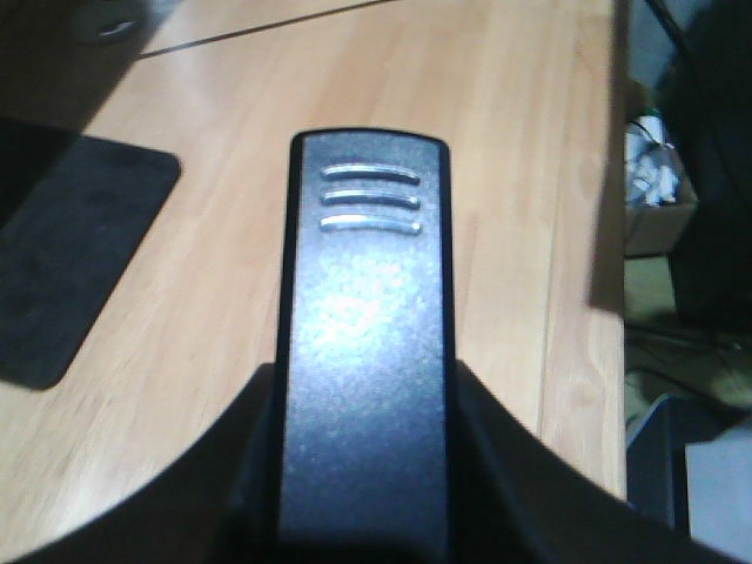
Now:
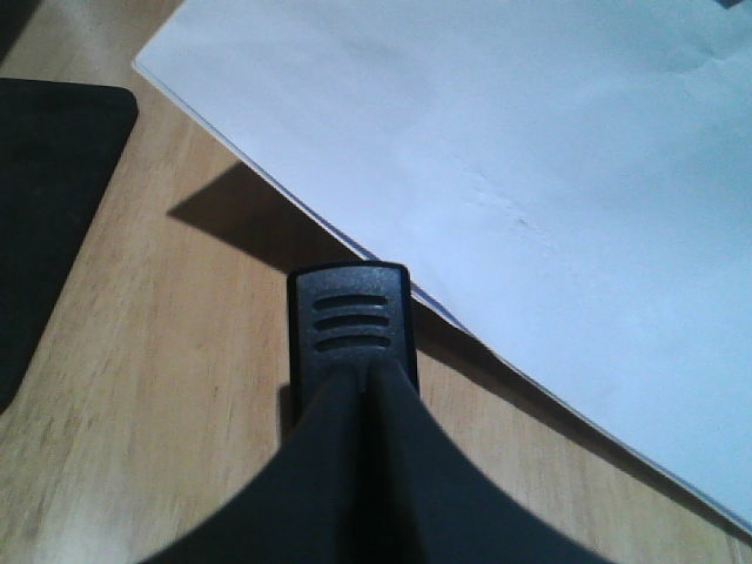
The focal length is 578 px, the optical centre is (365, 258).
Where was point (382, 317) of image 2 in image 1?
moved
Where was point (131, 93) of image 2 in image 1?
[178, 159]
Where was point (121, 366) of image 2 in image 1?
[137, 364]
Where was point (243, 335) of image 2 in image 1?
[224, 354]
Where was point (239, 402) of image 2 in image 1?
[211, 402]
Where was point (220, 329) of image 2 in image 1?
[208, 347]
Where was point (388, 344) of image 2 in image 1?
moved
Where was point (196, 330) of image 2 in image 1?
[192, 346]
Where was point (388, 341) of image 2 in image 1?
moved
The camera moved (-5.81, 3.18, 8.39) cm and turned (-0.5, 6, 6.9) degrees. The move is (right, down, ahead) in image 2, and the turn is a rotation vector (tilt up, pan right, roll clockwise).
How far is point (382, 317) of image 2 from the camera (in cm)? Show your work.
Match in image 1: it moved, so can't triangulate
Estimated depth ≈ 12.8 cm
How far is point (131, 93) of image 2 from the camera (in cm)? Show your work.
Match in image 1: (178, 159)
Lens distortion: small
Corrected for the turn = (178, 159) rotated by (0.5, -6, -6.9) degrees = (97, 177)
Shift in y = 177 - 93 = 84 px
Pixels from centre = 177 - 258 = -81 px
Depth = (focal length · move down - pixels from centre · move ahead) / shift = (578 · 3.18 - (-81) · 8.39) / 84 = (1838.04 - (-679.59)) / 84 = 2517.63 / 84 = 30.0 cm
